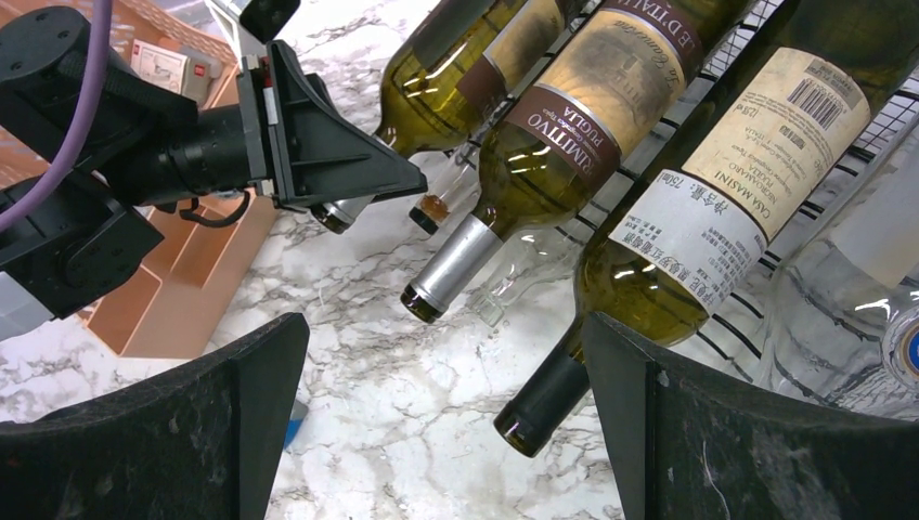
Is the target, the marble, left or right of where the fingers are?
Left
Is the gripper lined up with the brown-label bottle at (592, 107) to within 3 cm? Answer yes or no.
No
Robot, how far forward along the approach axis is the brown-label bottle at (592, 107) from your fingertips?
14.4 cm
Along the gripper's forward direction, how far do the fingertips have left to the marble?
6.0 cm
